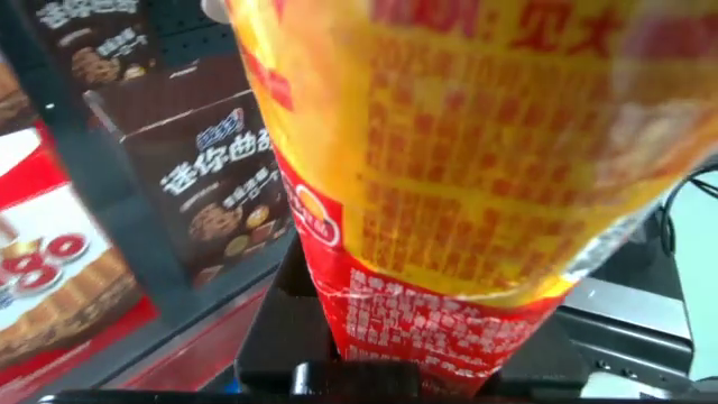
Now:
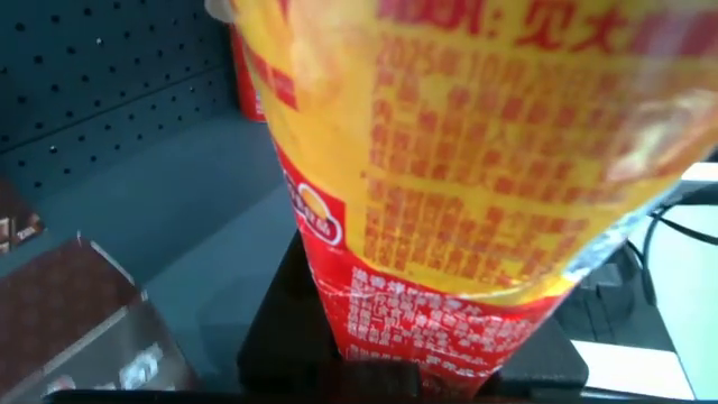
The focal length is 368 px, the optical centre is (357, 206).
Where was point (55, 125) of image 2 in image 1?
[197, 27]
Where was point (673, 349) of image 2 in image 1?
[681, 297]
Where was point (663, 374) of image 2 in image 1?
[666, 315]
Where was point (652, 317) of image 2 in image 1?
[669, 271]
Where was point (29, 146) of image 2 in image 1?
[179, 40]
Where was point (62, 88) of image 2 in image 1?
out of view
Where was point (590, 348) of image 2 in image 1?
[602, 284]
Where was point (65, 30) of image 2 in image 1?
out of view
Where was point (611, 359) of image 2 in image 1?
[620, 295]
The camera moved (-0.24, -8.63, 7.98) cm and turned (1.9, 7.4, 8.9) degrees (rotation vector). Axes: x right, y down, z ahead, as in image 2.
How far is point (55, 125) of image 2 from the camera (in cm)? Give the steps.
In image 1: (197, 27)
Lens distortion: small
With the camera's turn undone = (197, 27) rotated by (-1.9, -7.4, -8.9) degrees = (113, 61)
Parallax in y = 61 − 125 = -64 px
Pixels from centre = 61 − 206 = -145 px
Depth = (focal length × move down − pixels from centre × move ahead) / parallax = (368 × (-8.63) − (-145) × 7.98) / (-64) = (-3175.84 − (-1157.1)) / (-64) = -2018.74 / (-64) = 31.5 cm
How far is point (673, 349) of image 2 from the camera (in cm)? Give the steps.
In image 1: (681, 297)
Lens distortion: small
With the camera's turn undone = (681, 297) rotated by (-1.9, -7.4, -8.9) degrees = (616, 257)
Parallax in y = 257 − 349 = -92 px
Pixels from centre = 257 − 206 = 51 px
Depth = (focal length × move down − pixels from centre × move ahead) / parallax = (368 × (-8.63) − 51 × 7.98) / (-92) = (-3175.84 − 406.98) / (-92) = -3582.82 / (-92) = 38.9 cm
